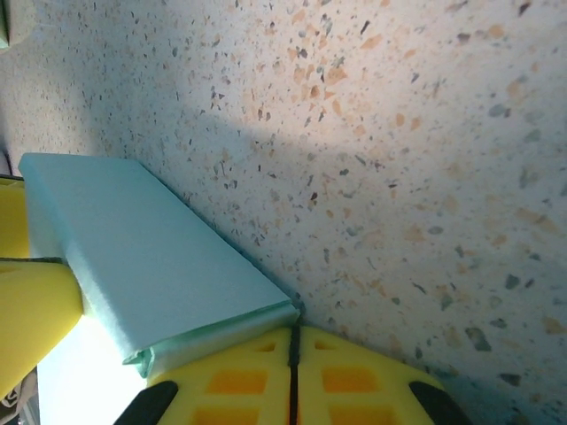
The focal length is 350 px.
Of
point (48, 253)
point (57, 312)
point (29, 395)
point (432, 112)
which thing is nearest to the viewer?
point (432, 112)

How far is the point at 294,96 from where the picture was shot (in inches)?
3.34

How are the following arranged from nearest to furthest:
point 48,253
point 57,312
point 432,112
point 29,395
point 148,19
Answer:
point 432,112, point 57,312, point 48,253, point 148,19, point 29,395

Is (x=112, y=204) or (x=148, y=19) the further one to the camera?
(x=148, y=19)

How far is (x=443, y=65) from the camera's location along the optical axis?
6.0 cm

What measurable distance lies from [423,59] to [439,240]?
3.3 centimetres

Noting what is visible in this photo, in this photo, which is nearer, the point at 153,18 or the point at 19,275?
the point at 19,275

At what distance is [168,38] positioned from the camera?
12.0cm

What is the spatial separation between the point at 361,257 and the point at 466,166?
29 mm

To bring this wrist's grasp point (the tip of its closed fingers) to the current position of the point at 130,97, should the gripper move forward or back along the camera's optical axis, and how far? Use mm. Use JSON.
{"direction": "forward", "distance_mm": 55}

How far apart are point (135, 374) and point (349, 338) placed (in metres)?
0.048

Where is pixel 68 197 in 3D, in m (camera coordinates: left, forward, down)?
(0.066, 0.104, -0.006)

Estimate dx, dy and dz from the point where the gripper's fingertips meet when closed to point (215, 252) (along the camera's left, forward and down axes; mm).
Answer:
(22, 8, -24)

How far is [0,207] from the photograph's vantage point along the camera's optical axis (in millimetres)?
142

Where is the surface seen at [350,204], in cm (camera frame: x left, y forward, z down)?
(-1.5, 7.8, -0.2)

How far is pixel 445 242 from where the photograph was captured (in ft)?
0.212

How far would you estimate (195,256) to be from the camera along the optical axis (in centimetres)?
9.7

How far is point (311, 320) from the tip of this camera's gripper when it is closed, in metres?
0.009

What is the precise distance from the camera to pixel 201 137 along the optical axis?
11.5cm

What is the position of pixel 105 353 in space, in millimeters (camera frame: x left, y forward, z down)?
(44, 84, 34)

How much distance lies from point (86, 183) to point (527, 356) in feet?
0.414

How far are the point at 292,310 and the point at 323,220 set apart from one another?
25mm

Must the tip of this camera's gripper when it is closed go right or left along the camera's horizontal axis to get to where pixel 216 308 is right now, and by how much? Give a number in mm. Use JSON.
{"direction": "left", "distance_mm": 17}

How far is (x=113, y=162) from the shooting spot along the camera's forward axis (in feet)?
0.450

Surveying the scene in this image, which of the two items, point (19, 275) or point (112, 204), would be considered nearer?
point (19, 275)

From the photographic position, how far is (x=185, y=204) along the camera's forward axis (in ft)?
0.406
